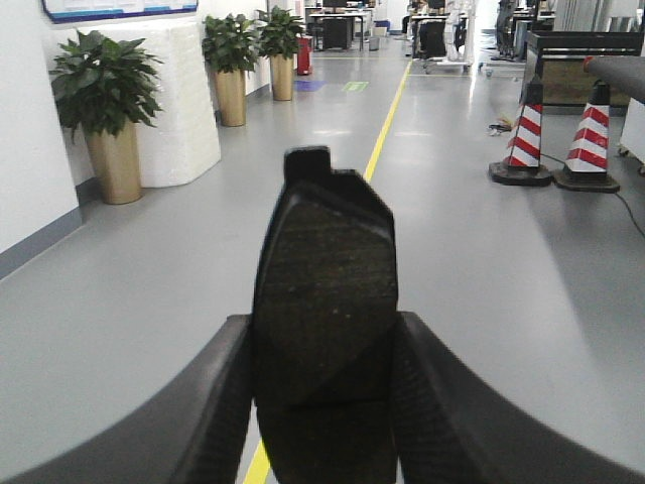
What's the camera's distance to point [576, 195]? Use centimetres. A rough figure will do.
306cm
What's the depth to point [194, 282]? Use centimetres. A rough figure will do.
217cm
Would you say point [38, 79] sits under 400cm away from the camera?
Yes
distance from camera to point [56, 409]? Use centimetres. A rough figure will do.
151cm
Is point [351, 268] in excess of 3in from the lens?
Yes
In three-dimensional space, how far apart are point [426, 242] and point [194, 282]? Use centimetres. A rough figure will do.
114cm
